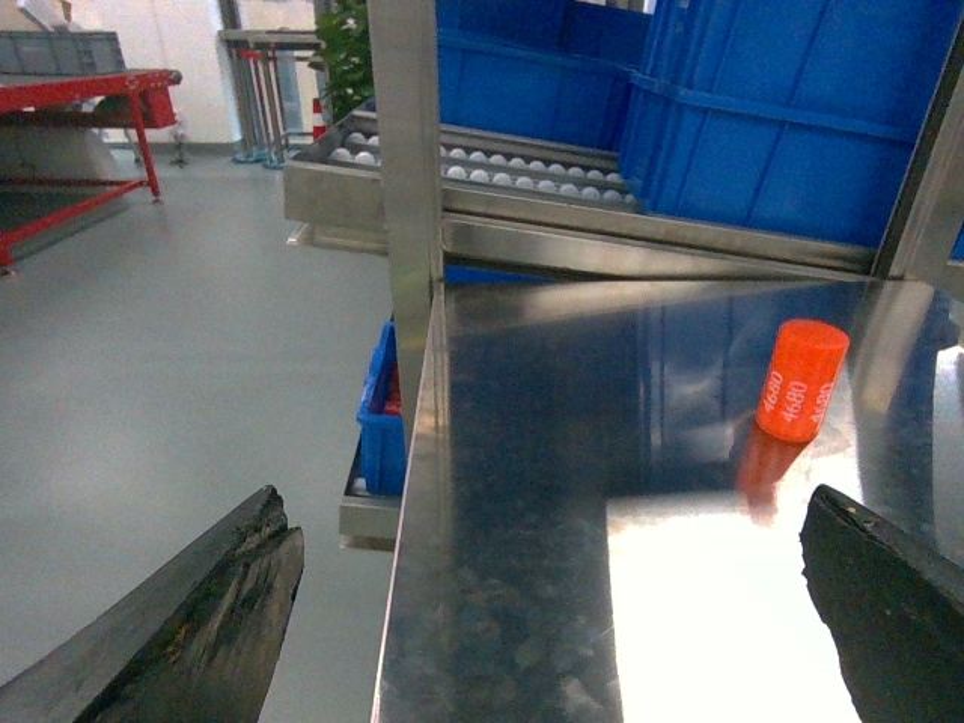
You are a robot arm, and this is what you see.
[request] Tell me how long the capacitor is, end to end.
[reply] ~9.5 cm.
